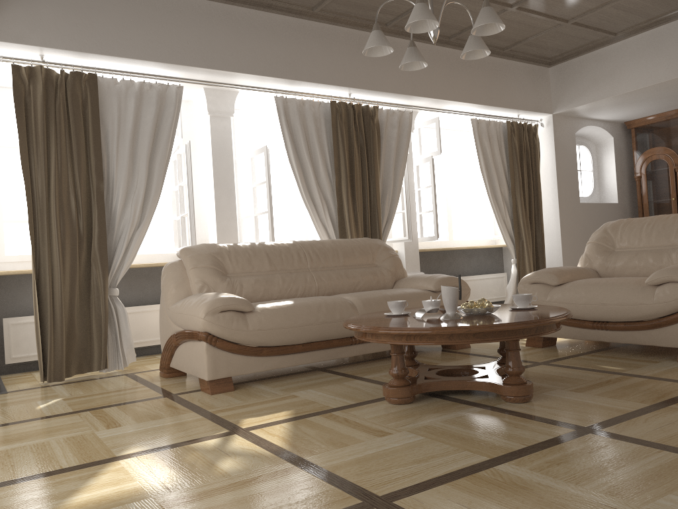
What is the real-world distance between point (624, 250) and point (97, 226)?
3821 mm

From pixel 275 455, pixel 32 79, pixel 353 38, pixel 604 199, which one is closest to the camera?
pixel 275 455

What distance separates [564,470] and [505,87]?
17.9ft

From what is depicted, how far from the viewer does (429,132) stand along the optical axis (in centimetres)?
725

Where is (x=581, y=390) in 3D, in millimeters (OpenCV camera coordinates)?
(1188, 665, 2883)

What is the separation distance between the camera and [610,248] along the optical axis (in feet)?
14.3

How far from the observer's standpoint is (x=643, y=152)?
7535mm

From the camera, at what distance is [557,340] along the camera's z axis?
4.47 m

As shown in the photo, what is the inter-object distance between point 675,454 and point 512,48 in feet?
17.3

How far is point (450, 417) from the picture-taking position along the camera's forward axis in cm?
253

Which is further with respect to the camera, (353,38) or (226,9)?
(353,38)

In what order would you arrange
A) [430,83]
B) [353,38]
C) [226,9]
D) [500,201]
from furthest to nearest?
1. [500,201]
2. [430,83]
3. [353,38]
4. [226,9]

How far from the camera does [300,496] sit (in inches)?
70.0

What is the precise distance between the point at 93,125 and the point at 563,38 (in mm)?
4736

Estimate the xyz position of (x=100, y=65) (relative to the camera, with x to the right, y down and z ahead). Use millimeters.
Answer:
(-1794, -1425, 4426)

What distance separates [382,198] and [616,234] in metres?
2.22

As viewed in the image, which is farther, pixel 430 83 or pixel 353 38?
pixel 430 83

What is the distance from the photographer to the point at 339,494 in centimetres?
177

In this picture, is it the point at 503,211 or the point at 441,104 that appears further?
the point at 503,211

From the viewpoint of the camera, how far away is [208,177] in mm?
5289

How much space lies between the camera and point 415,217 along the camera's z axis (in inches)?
254

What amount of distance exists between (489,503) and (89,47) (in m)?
4.00

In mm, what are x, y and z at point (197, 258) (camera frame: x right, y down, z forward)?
(-957, 29, 3976)
